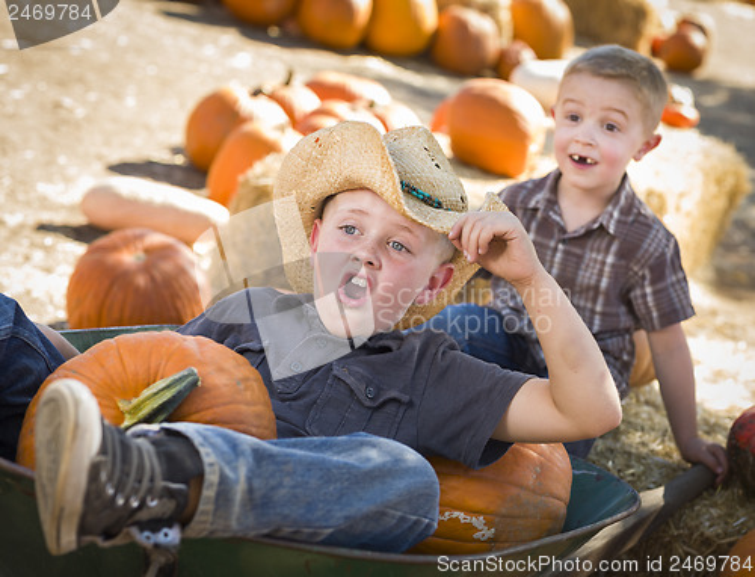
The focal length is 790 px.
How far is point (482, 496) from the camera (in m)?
1.88
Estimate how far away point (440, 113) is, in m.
5.74
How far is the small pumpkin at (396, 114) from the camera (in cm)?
466.0
